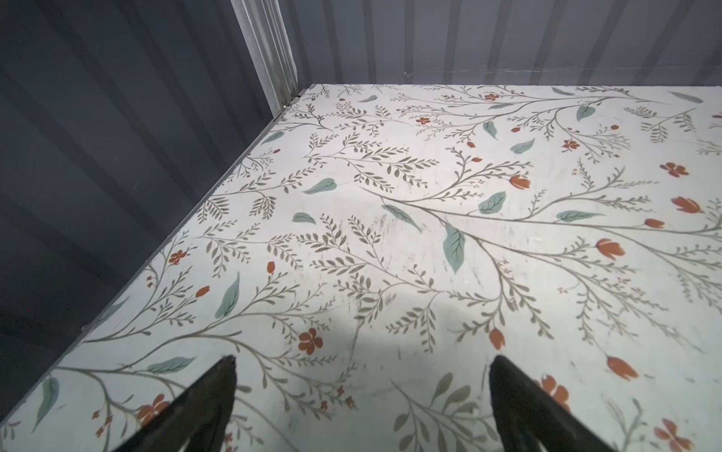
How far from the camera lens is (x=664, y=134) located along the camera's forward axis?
0.758 ft

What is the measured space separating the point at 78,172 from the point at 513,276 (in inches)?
13.84

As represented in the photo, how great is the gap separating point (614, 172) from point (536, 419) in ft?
0.760

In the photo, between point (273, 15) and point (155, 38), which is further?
point (273, 15)

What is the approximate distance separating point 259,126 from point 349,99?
0.534 feet

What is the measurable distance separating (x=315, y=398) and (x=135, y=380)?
0.113 m

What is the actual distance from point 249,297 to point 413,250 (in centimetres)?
12.1

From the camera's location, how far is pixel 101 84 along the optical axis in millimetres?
226

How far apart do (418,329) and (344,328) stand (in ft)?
0.148

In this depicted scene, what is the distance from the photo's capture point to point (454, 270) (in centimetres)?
17.3

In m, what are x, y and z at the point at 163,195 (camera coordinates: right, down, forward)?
(-0.222, -0.032, 0.287)

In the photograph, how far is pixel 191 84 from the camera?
0.303m

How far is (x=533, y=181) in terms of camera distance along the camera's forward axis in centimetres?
21.5

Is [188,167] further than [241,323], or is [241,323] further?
[188,167]

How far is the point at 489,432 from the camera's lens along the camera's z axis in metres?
0.119

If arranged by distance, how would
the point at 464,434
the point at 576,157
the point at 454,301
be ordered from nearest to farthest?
1. the point at 464,434
2. the point at 454,301
3. the point at 576,157

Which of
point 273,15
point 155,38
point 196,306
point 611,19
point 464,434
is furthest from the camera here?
point 273,15

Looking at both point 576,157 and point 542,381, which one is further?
point 576,157

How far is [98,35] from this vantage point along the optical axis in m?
0.220

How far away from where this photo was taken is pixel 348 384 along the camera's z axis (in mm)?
139

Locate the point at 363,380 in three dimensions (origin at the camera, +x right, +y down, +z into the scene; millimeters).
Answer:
(1, 78, 139)

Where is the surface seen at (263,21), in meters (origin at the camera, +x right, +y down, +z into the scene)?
(-0.141, -0.276, 0.368)

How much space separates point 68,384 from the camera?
0.157 metres
